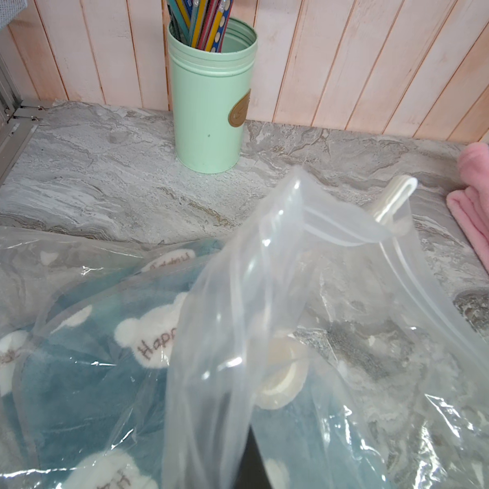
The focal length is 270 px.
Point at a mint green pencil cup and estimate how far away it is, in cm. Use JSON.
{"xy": [209, 77], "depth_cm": 30.2}
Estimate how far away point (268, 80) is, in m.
0.454
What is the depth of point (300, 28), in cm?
40.0
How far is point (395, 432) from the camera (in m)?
0.249
